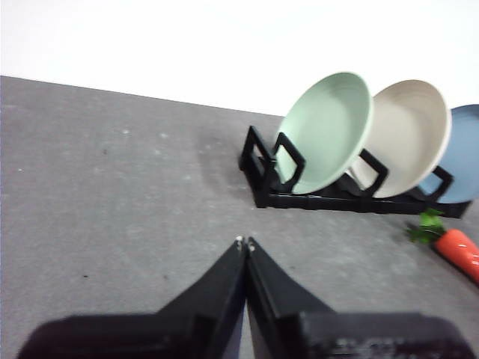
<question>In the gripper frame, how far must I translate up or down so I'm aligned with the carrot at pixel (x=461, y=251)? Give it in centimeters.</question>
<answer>18.2 cm down.</answer>
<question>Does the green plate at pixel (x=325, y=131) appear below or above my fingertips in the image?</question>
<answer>Above.</answer>
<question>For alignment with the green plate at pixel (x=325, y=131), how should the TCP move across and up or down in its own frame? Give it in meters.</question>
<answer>0.128 m to the right, 0.044 m down.</answer>
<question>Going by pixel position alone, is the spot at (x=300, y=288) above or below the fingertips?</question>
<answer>Below.</answer>
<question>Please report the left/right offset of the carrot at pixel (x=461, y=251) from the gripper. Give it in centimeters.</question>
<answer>29.4 cm to the right.</answer>
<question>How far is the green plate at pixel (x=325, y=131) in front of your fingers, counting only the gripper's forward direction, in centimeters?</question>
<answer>41.5 cm.</answer>
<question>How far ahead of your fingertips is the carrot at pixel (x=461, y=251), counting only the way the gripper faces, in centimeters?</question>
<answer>28.6 cm.</answer>
